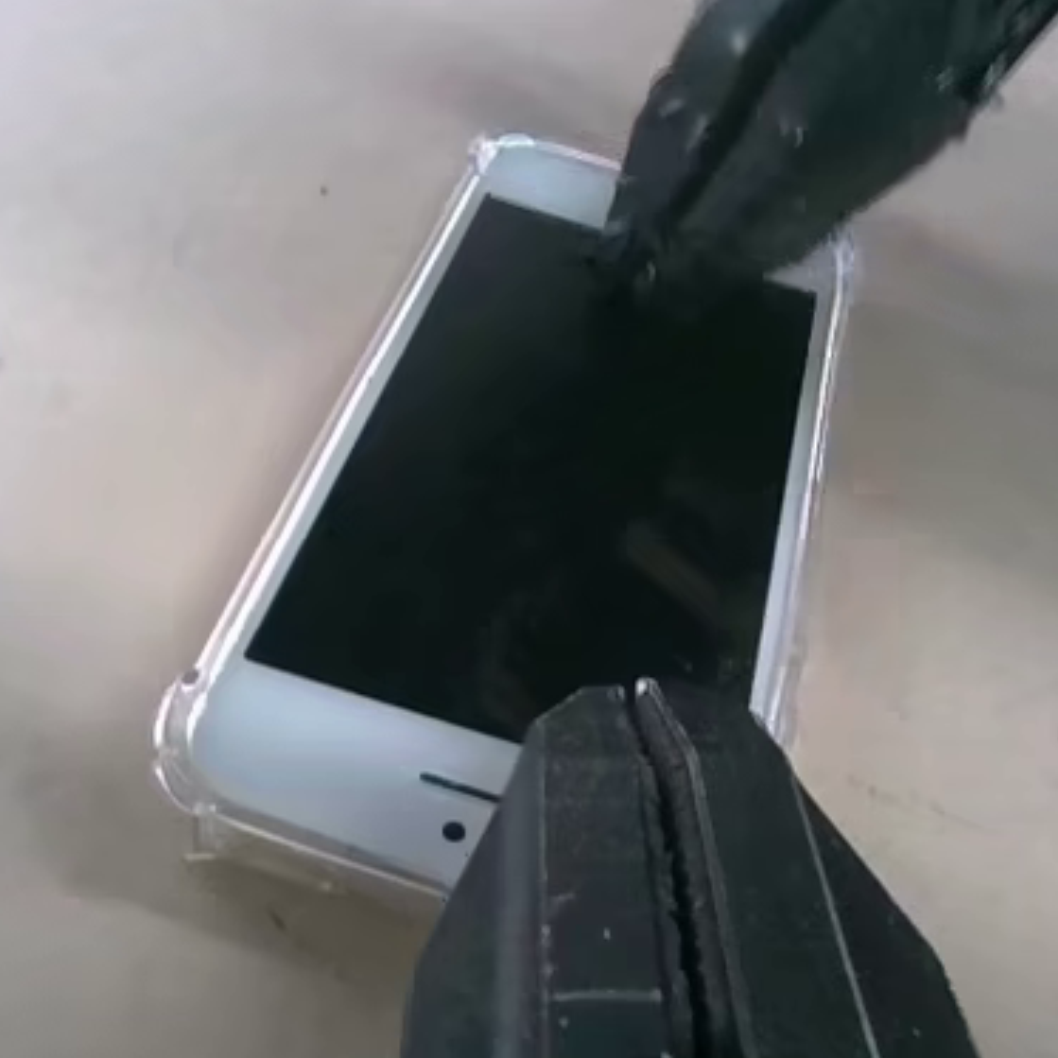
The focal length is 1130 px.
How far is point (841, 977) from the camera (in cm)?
6.1
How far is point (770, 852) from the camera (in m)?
0.067
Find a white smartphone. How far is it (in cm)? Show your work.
Location: (509, 418)
Endpoints: (323, 435), (786, 695)
Span in pixels = √((786 - 323)² + (695 - 435)²) = 531 px
Actual span ≈ 5.8 cm
Depth = focal length × actual span / span in pixels = 1130 × 5.8 / 531 = 12.3 cm
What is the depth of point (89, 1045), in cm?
9.6
